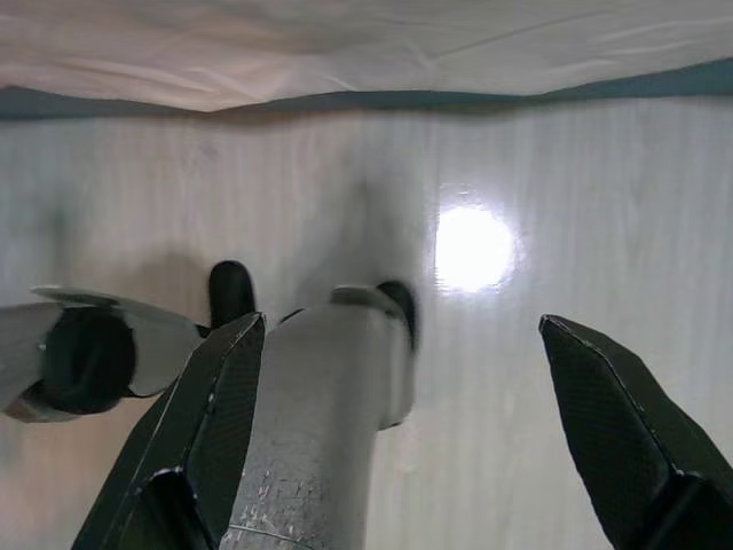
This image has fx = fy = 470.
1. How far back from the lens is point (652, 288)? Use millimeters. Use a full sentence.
The depth at point (652, 288) is 586 mm.
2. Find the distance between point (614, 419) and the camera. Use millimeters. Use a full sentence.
From the viewpoint of this photo, point (614, 419) is 80 mm away.
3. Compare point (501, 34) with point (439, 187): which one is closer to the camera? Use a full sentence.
Weighing point (501, 34) against point (439, 187) for camera distance, the nearer is point (501, 34).
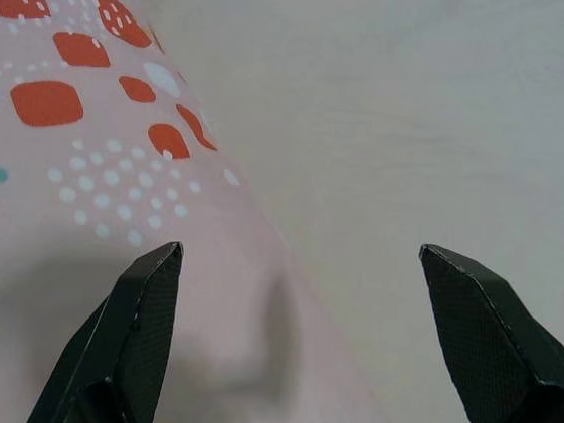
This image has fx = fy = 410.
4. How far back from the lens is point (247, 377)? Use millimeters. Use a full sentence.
The depth at point (247, 377) is 162 mm.
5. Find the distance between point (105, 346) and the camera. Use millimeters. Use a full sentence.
From the viewpoint of this photo, point (105, 346) is 70 mm away.
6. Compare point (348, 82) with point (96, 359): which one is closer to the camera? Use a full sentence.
Weighing point (348, 82) against point (96, 359) for camera distance, the nearer is point (96, 359).
